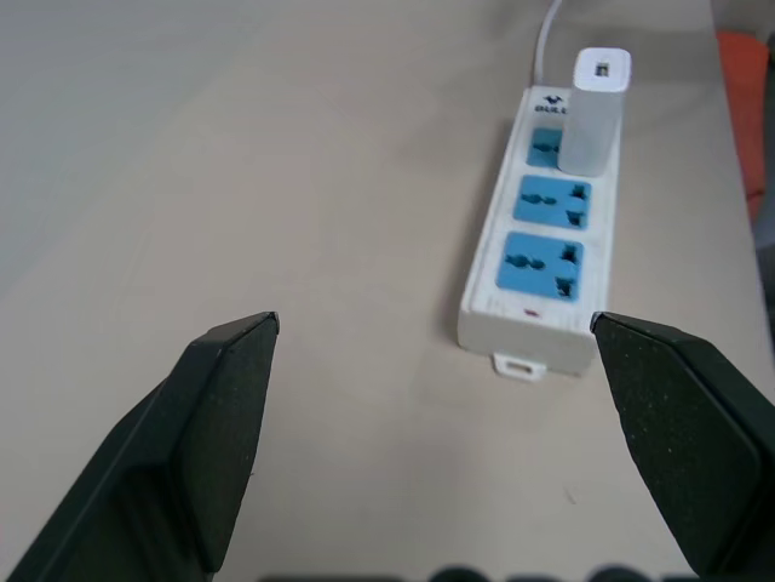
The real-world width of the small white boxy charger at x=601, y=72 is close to 2.3 cm.
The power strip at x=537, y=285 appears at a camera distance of 19.7 cm.
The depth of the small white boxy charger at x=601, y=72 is 20.7 cm.
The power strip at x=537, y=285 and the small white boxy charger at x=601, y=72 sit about 9.9 cm from each other.
